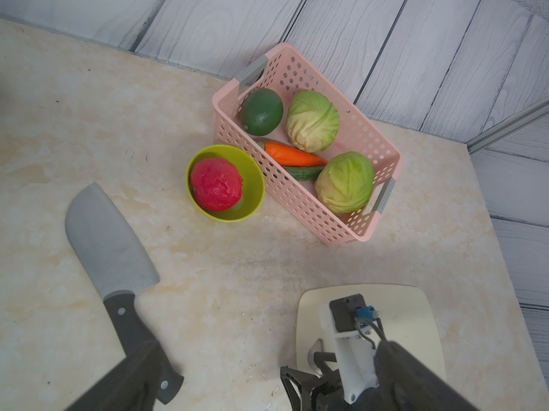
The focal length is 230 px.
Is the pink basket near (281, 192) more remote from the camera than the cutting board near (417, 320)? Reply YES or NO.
NO
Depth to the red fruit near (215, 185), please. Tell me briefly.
Depth: 29.3 centimeters.
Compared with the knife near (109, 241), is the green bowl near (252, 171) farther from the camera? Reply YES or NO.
YES
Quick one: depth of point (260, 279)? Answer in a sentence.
That's 34.1 centimeters.
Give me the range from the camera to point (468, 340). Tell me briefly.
46.5 centimeters or so.
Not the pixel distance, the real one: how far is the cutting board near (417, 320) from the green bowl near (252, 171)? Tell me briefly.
Estimated: 39.1 centimeters.
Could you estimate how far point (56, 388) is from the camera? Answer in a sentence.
It's roughly 21.9 centimeters from the lens.
